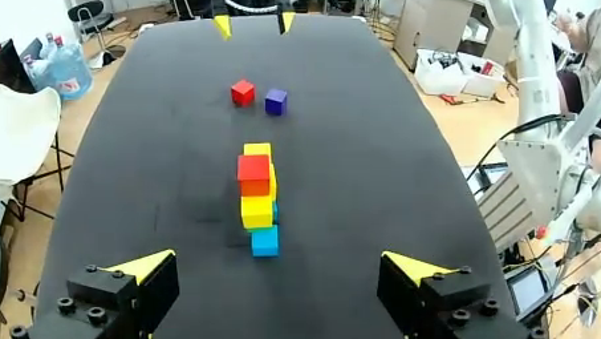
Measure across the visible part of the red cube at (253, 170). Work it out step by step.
True size ≈ 3.9 cm
Edge pixels: (253, 156), (253, 196)
Size in the image = 196 - 156 = 40 px
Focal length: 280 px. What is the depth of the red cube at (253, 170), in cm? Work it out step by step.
Distance from the camera = focal length · true size / size in the image = 280 · 3.9 / 40 = 27.3 cm
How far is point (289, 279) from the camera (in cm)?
31.0
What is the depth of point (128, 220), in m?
0.35
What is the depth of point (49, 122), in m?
1.01
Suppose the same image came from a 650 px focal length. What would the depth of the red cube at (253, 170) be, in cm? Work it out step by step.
Distance from the camera = focal length · true size / size in the image = 650 · 3.9 / 40 = 63.4 cm
